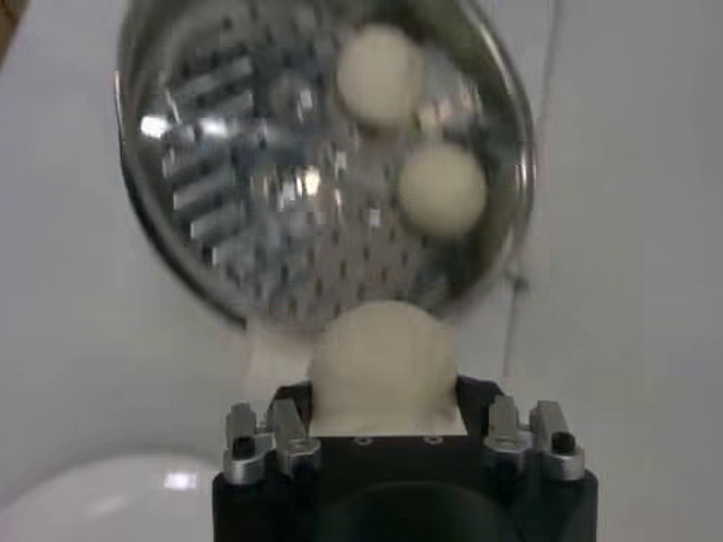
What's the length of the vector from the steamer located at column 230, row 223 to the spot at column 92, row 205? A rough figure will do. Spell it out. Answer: Nineteen centimetres.
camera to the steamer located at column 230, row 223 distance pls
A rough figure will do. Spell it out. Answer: Thirty-five centimetres.
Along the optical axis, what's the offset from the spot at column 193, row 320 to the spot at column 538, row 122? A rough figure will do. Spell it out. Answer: Twenty-one centimetres.
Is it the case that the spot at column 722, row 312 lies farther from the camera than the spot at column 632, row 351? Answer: No.
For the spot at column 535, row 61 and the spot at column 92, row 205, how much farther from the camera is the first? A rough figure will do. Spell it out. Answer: Twenty-four centimetres.
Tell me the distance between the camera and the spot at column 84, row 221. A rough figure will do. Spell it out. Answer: Forty-five centimetres.
